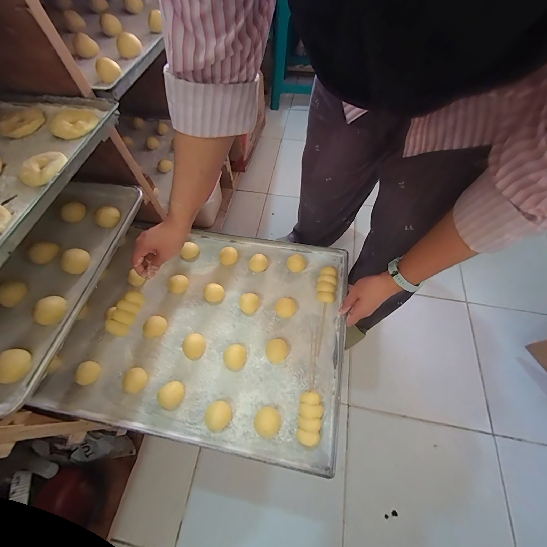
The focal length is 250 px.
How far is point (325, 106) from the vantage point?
449mm

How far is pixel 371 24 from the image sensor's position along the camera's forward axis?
0.199m

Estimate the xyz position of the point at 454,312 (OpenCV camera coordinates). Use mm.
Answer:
(652, 142, 884)

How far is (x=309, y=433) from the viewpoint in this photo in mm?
385

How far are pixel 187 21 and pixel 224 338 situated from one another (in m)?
0.447

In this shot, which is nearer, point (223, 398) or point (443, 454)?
point (223, 398)

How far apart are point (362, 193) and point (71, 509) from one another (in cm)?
101.9

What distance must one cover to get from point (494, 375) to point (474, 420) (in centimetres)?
16.3

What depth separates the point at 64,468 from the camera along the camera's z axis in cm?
56.5

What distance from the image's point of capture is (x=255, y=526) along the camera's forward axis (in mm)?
613

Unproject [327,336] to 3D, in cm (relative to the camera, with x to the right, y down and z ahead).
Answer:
(10.7, 12.3, 48.2)

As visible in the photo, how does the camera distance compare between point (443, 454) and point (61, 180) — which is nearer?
point (61, 180)

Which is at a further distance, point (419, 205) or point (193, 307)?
point (193, 307)

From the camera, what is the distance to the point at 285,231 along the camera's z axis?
40.75 inches

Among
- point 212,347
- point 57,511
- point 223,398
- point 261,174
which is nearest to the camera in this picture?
point 223,398

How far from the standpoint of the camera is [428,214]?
16.39 inches

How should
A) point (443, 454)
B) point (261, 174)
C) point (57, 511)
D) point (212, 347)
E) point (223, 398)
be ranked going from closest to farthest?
point (223, 398)
point (212, 347)
point (57, 511)
point (443, 454)
point (261, 174)

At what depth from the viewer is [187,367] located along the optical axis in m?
0.462

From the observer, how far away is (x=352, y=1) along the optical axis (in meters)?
0.194

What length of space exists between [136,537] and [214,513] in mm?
184

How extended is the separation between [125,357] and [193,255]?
24.6cm

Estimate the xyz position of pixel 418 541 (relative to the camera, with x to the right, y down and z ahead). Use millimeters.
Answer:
(350, 646, 592)

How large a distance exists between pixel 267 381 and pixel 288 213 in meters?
0.766
